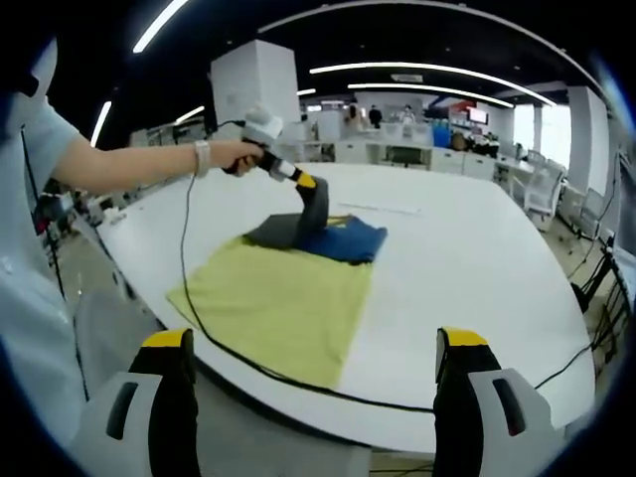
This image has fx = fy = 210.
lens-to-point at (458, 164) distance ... 1.842 meters
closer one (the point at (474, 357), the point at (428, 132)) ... the point at (474, 357)
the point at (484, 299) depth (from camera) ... 0.274 meters
